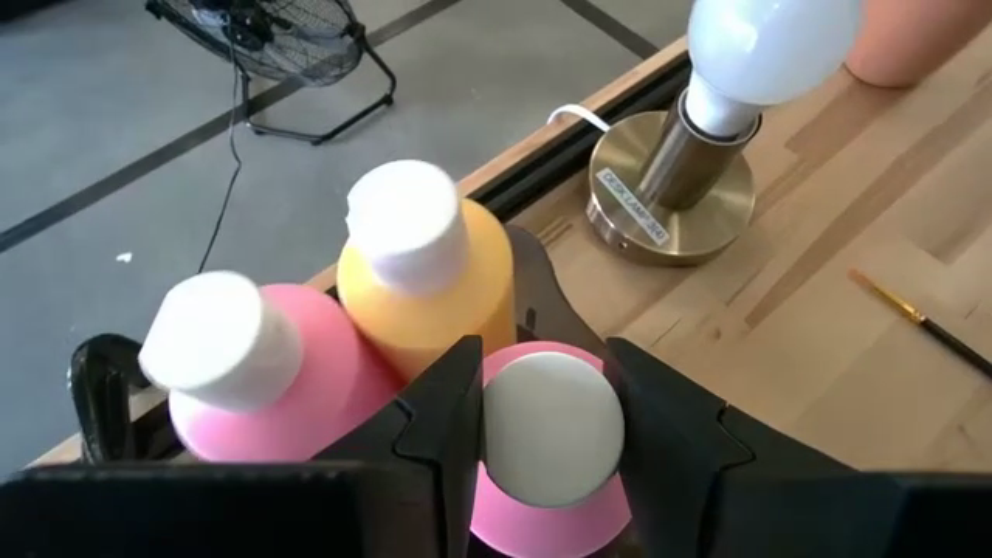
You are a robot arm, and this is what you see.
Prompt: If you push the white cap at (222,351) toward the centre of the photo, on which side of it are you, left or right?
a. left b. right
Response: a

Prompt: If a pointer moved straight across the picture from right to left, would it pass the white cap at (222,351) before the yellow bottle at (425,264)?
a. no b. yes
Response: a

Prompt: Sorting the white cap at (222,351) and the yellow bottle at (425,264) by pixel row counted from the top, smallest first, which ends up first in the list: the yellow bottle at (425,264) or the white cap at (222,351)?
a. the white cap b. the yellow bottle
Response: b

